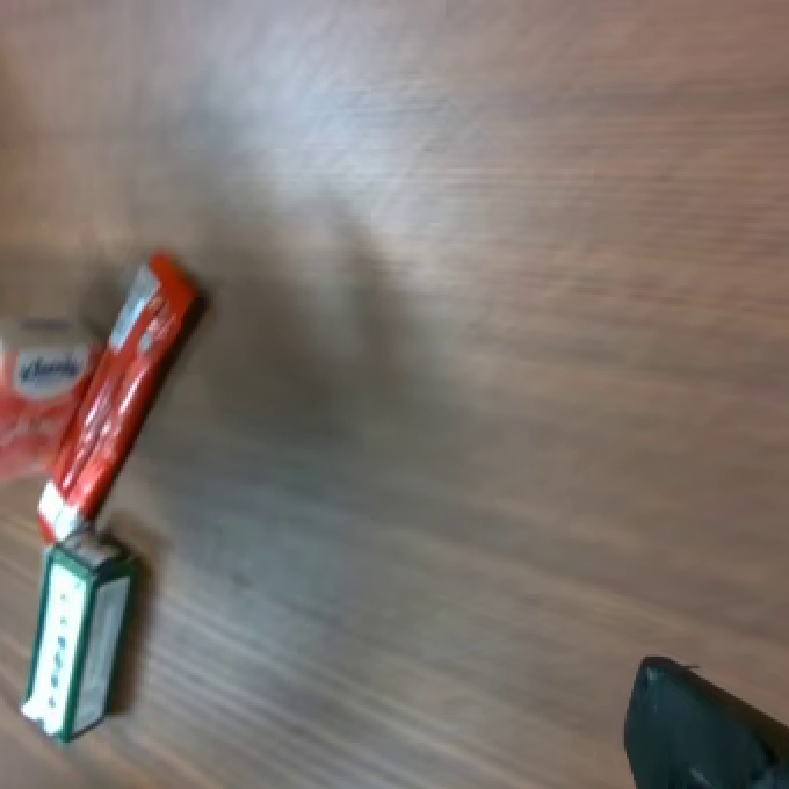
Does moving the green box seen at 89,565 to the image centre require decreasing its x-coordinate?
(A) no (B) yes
(A) no
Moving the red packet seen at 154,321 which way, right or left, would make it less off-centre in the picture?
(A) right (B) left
(A) right
